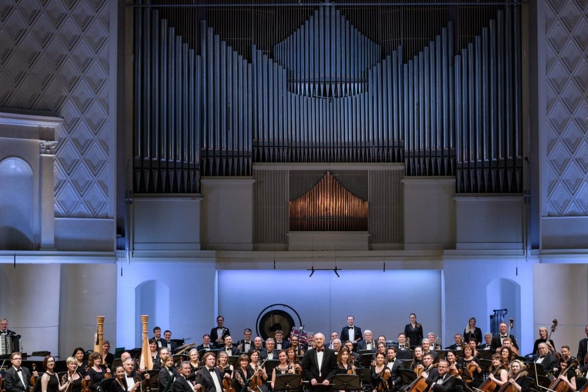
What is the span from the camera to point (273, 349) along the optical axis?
13.4 meters

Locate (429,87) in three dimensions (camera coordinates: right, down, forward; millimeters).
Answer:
(2750, -2203, 18080)

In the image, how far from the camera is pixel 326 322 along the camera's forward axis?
18.3 metres

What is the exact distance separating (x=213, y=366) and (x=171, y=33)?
867 cm

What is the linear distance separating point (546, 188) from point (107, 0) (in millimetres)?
9413

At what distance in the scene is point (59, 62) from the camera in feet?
56.9

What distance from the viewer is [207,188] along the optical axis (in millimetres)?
18098

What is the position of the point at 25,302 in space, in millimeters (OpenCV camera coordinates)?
(-4786, 1906, 15883)

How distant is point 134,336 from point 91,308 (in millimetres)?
1434

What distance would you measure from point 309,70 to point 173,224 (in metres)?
4.17

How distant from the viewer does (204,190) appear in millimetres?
18097

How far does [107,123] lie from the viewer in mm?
17599

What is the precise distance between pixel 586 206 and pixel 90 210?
9.64 m

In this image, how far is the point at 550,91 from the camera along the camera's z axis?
57.5ft

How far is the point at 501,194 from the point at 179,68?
698 centimetres

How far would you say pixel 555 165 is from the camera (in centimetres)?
1741

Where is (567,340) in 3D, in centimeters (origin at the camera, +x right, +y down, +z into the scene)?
(506, 267, 1621)

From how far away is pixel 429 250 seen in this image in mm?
17772
